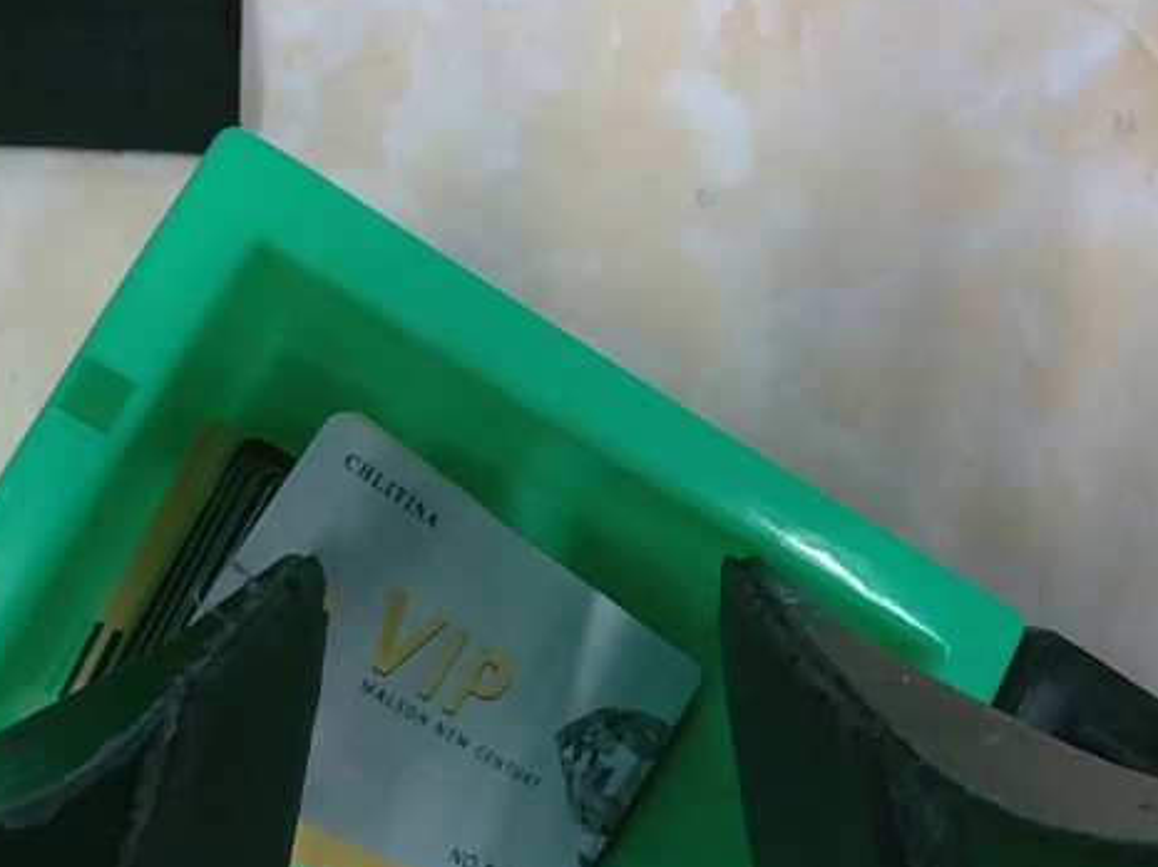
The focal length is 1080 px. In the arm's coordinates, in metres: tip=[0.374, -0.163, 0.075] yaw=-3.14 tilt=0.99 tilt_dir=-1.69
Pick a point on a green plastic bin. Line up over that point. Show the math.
Green plastic bin: pixel (294, 316)
Where the gripper would land: (514, 585)
Error right in the image ~ -0.032 m
Error up in the image ~ 0.036 m
Image right, in the arm's axes = (cos(yaw), sin(yaw)) = (cos(-3.14), sin(-3.14)) = (-1.000, -0.002)
Image up, in the arm's axes = (-sin(yaw), cos(yaw)) = (0.002, -1.000)
Move = error right * image right + error up * image up = -0.032 * (-1.000, -0.002) + 0.036 * (0.002, -1.000) = (0.032, -0.036) m
Target = tip + move = (0.374, -0.163) + (0.032, -0.036) = (0.406, -0.199) m
Distance to move = sqrt(0.032**2 + (-0.036)**2) = 0.048 m
Lined up to begin with (within 0.02 m)? 0.048 >= 0.02, so no
